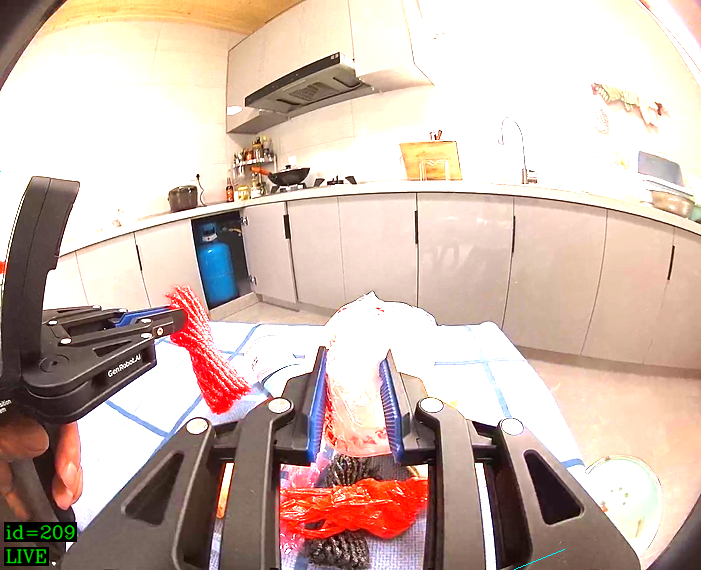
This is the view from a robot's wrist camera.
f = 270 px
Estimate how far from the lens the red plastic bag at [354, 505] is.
Approximately 0.14 meters.
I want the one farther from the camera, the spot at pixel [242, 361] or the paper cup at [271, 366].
The spot at pixel [242, 361].
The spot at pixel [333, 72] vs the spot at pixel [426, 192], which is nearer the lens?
The spot at pixel [426, 192].
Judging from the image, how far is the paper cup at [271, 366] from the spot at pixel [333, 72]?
Approximately 1.69 meters.
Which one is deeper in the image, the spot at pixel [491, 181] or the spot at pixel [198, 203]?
The spot at pixel [198, 203].
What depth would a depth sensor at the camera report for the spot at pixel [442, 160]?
Approximately 1.36 meters.
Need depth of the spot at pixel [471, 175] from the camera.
Approximately 1.42 meters.
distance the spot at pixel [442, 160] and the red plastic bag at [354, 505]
Approximately 1.59 meters.
